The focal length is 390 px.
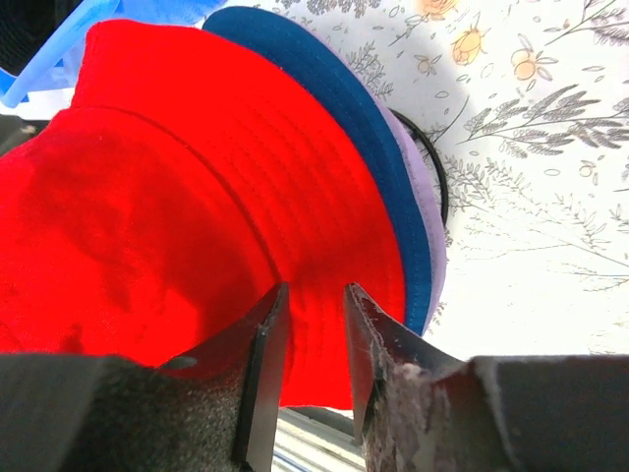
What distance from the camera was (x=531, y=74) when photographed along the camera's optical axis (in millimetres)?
220

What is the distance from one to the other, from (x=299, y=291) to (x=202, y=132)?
0.069m

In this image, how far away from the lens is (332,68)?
158 millimetres

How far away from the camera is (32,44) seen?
482 mm

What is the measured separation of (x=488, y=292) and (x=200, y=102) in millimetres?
224

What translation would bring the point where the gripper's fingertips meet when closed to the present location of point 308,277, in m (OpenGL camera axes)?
(-0.003, 0.004, -0.002)

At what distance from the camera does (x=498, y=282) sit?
26.2cm

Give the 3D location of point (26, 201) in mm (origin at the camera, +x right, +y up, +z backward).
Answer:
(-92, 12, -120)

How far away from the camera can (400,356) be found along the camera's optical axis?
77 millimetres

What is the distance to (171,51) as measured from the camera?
0.150 m

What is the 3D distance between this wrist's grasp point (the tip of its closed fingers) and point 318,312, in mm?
13

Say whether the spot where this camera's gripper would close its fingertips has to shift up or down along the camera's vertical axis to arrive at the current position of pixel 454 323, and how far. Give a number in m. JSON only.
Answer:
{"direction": "down", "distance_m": 0.044}

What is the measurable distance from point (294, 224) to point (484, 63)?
17.5 centimetres

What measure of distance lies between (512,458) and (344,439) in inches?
17.02

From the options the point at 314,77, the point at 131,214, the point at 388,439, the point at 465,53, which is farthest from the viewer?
the point at 465,53

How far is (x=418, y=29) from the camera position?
0.835 ft

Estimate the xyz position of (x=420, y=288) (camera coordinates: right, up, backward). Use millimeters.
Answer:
(45, -21, -169)

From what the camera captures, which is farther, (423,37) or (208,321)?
(423,37)

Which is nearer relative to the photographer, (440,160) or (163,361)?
(163,361)

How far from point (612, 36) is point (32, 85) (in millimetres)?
510

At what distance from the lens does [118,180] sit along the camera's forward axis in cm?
12.9

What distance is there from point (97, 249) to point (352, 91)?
11.2 cm

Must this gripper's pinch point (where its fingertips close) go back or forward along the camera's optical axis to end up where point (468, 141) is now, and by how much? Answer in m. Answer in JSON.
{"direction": "forward", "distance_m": 0.103}

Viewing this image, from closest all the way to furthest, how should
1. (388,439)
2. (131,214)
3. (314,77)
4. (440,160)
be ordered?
(388,439), (131,214), (314,77), (440,160)

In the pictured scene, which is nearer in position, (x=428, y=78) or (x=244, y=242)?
(x=244, y=242)

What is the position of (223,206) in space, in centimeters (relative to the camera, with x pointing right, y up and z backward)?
(-3.3, 1.2, -13.5)

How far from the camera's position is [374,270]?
16.0cm
